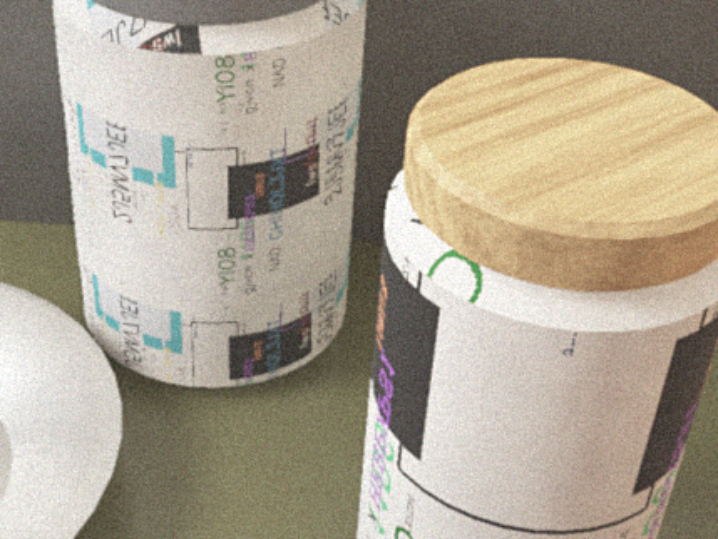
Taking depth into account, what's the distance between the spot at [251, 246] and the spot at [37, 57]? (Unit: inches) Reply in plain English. That's roughly 4.5 inches.
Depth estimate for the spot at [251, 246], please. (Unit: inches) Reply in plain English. About 12.5 inches.
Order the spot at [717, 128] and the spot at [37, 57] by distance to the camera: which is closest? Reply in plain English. The nearer one is the spot at [717, 128].
